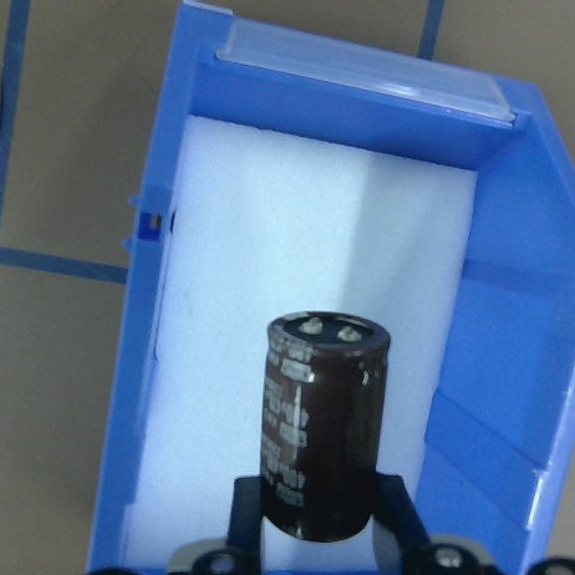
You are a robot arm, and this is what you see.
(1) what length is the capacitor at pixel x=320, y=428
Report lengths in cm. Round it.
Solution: 6 cm
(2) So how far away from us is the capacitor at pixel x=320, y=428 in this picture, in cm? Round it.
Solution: 14 cm
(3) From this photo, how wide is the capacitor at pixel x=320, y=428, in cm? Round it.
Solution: 3 cm
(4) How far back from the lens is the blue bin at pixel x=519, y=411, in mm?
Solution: 303 mm
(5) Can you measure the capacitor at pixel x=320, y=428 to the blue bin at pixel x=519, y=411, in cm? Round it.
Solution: 20 cm
